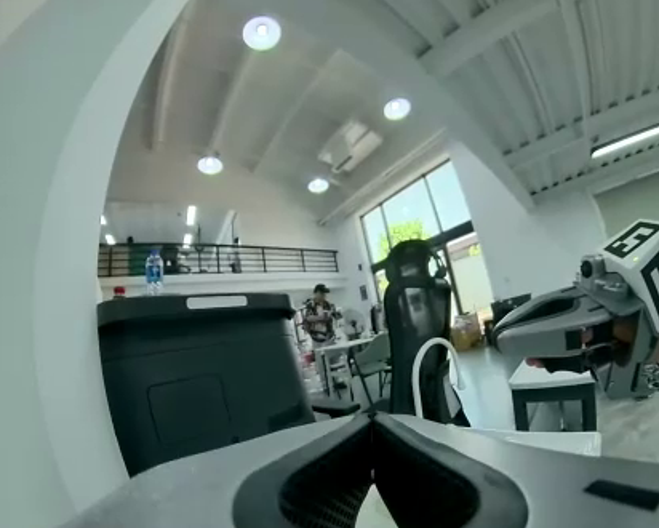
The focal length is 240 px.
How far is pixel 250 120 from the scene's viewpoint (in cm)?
446.3

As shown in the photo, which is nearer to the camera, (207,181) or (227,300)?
(227,300)

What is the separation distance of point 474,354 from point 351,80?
5377 mm

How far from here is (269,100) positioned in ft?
13.365

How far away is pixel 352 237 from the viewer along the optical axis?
7287mm

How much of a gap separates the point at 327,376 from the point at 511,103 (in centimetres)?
388.0

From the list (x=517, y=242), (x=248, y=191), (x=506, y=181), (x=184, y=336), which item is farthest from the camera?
(x=248, y=191)

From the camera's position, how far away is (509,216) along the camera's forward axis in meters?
3.856

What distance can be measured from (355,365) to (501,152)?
3108 mm

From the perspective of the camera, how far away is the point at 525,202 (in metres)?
3.361

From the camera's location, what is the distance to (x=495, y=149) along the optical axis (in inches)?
85.82

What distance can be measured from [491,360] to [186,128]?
22.568 feet

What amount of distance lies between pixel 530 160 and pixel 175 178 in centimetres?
647.4

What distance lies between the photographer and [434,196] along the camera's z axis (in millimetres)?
5575

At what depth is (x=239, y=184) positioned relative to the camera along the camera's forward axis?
20.066 ft

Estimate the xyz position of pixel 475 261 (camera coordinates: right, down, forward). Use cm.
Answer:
(321.6, -11.6, 477.5)

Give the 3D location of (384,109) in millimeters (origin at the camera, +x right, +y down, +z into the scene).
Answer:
(1002, -3064, 4328)

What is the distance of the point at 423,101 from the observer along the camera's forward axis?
159.3cm

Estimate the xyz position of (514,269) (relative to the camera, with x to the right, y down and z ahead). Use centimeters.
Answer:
(342.6, 2.5, 375.7)

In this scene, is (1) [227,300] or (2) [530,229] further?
(2) [530,229]

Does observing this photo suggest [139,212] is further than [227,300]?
Yes

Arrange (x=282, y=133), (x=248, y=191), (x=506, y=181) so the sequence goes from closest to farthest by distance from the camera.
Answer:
(x=506, y=181), (x=282, y=133), (x=248, y=191)

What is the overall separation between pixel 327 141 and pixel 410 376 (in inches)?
220.98
